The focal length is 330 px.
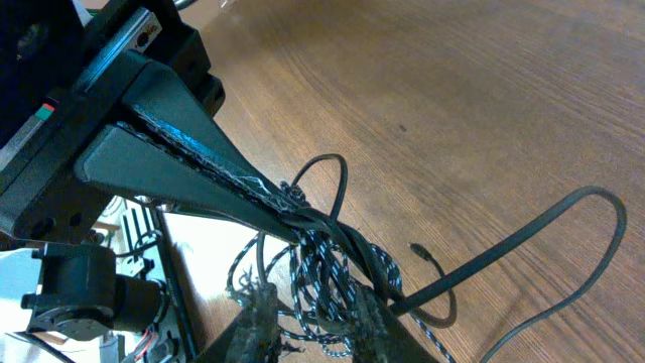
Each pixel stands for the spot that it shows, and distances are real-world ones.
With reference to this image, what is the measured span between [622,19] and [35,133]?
20.07 inches

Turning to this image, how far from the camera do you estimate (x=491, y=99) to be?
37.5 centimetres

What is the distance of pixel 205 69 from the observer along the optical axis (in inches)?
6.38

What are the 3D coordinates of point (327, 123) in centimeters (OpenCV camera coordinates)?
(1.1, -8.1, 46.8)

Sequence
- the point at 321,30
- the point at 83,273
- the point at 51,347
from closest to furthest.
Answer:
the point at 83,273, the point at 51,347, the point at 321,30

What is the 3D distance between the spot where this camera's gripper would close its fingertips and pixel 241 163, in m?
0.057

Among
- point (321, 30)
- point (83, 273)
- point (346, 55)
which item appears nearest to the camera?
point (83, 273)

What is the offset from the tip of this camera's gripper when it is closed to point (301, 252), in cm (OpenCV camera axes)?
(-0.7, -0.7, 3.0)

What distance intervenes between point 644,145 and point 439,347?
0.258 meters

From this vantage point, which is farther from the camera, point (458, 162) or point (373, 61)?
point (373, 61)

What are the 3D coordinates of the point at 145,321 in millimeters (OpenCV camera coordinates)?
(-208, 168, 388)

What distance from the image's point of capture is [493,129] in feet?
1.176

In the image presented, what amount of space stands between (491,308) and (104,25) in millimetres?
334

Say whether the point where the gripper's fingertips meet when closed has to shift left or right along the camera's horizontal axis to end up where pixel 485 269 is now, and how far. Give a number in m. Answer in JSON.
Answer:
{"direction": "right", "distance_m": 0.155}

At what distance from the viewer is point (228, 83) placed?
2.040ft

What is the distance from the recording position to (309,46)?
1.842 ft

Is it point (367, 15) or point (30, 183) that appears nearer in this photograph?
point (30, 183)

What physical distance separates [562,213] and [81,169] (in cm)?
35.7

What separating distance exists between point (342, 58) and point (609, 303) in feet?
1.415

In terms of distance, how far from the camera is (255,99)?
56.3cm

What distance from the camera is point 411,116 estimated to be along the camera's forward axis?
41.2 centimetres

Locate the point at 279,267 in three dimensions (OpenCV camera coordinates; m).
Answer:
(-0.049, 0.107, 0.401)

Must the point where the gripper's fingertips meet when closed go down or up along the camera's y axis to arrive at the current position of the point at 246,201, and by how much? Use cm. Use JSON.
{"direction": "up", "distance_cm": 2.7}

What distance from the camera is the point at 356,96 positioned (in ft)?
1.528

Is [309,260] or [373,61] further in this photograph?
[373,61]

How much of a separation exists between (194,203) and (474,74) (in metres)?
0.394

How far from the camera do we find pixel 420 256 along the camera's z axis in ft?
1.098
